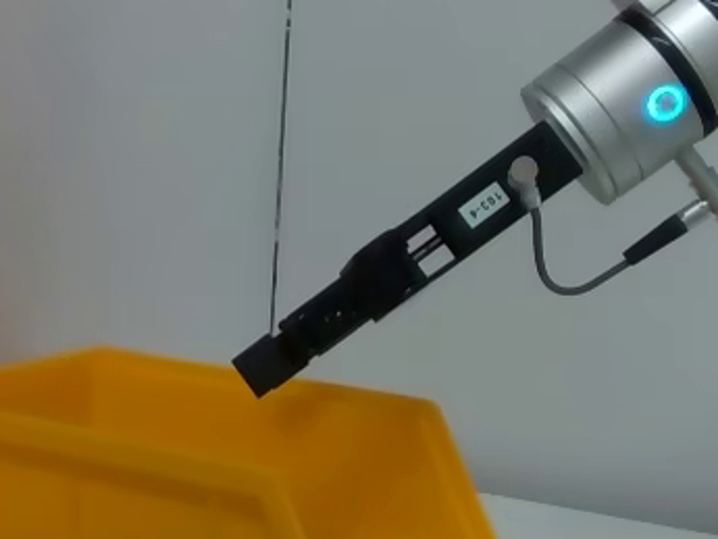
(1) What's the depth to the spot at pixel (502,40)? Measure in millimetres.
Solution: 827 millimeters
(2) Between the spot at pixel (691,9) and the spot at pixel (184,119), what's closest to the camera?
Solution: The spot at pixel (691,9)
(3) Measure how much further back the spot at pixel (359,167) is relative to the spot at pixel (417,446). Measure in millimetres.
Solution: 333 millimeters
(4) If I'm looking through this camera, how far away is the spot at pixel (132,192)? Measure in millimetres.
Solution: 704 millimeters
